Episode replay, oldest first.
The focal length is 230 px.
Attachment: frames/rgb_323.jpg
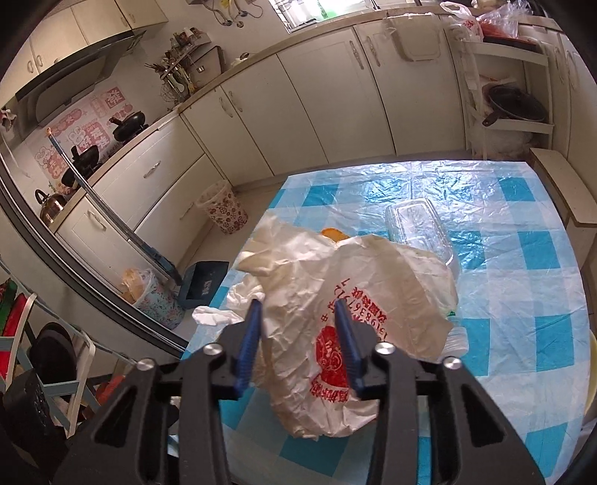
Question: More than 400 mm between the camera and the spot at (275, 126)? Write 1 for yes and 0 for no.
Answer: 1

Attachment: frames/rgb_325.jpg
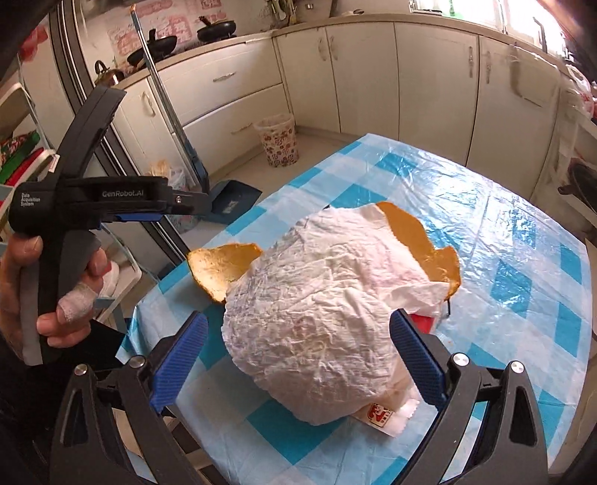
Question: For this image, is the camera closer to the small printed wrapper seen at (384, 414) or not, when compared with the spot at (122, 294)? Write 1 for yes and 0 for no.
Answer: 1

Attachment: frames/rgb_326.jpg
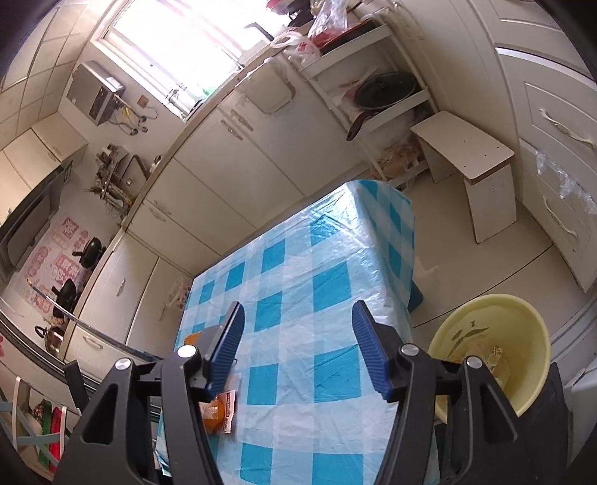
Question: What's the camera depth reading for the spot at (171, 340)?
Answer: 1247 mm or so.

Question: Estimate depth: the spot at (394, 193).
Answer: Estimated at 502 mm.

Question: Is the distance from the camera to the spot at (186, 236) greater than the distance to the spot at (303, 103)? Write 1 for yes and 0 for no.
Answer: 1

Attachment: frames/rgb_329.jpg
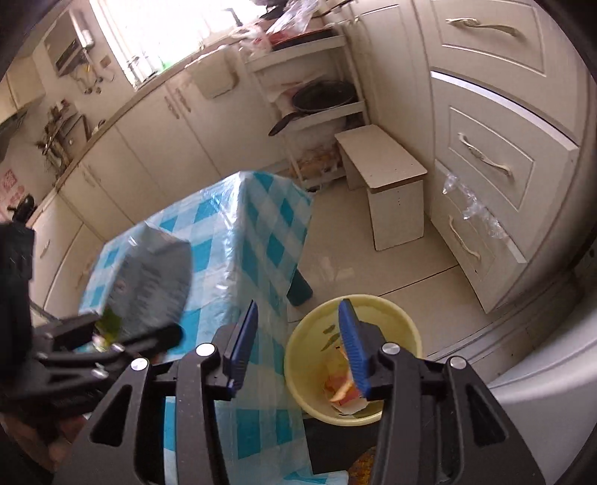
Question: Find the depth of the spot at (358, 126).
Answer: I'd say 813 mm.

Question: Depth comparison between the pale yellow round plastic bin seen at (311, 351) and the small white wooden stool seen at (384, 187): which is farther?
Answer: The small white wooden stool, I'd say.

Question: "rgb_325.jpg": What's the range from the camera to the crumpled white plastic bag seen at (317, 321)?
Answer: It's about 124 mm away.

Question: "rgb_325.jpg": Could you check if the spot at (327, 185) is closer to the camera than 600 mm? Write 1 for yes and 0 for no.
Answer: 1

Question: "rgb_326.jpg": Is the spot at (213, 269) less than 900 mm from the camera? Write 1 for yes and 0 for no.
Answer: 1

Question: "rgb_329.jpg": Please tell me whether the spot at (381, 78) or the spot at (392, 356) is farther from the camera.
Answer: My answer is the spot at (381, 78).

